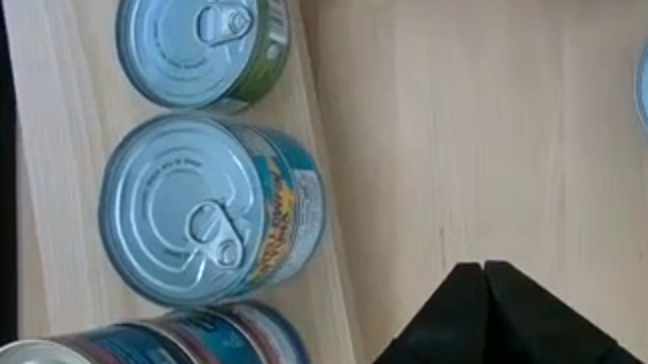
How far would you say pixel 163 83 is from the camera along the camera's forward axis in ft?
1.105

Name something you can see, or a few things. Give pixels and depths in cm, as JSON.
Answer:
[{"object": "shelf", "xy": [41, 123], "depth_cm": 41.8}]

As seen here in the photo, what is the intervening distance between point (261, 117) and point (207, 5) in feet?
0.202

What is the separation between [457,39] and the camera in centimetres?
34.8

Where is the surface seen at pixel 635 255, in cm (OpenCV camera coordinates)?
(15.5, 3.6, 30.4)

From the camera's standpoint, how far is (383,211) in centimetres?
36.5

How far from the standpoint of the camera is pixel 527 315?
83 mm

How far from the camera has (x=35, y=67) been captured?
1.379 feet

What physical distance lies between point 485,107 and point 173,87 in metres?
0.160

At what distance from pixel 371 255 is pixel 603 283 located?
12.7cm

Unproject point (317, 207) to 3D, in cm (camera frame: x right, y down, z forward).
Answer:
(-0.2, 1.2, 31.9)

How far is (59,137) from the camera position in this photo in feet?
1.351

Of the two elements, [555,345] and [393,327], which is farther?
[393,327]

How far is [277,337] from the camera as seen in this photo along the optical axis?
31.9 cm

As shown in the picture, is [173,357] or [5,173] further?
[5,173]

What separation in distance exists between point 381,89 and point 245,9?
0.090m

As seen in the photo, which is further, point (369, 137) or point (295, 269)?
point (369, 137)

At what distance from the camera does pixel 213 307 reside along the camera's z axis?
31.5cm
